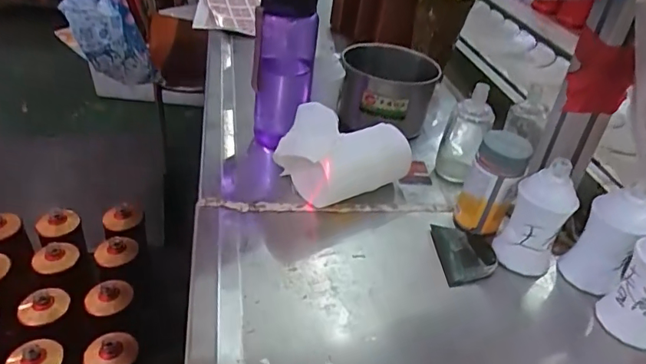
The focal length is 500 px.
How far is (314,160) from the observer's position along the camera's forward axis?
1.757ft

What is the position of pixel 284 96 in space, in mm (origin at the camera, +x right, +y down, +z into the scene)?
(-49, -108, 629)

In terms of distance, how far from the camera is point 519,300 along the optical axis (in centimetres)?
50.7

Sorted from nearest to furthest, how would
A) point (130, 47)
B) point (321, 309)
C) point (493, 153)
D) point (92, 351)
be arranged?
point (321, 309)
point (493, 153)
point (92, 351)
point (130, 47)

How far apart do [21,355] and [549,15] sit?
1.397m

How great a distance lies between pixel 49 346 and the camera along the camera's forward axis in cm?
85.8

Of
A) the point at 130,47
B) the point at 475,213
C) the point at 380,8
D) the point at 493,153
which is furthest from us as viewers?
the point at 130,47

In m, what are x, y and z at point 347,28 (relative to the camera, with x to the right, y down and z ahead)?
(0.052, -0.318, 1.040)

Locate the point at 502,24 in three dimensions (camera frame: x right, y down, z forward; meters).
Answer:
(0.397, -0.347, 1.103)

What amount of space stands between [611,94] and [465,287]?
0.239 meters

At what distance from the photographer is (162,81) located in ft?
4.341

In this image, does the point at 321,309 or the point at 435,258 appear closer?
the point at 321,309

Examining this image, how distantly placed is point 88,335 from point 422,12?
835 millimetres

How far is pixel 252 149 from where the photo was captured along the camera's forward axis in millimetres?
664

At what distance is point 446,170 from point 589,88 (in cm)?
23.8

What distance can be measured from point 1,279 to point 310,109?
768mm

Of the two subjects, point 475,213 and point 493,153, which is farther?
point 475,213

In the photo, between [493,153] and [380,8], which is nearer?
[493,153]

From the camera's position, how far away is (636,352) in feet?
1.480

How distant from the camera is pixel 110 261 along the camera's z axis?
3.316 feet

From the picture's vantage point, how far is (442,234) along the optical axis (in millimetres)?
535

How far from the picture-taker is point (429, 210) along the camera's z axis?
1.924 feet

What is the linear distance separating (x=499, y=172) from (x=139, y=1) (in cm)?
144.0
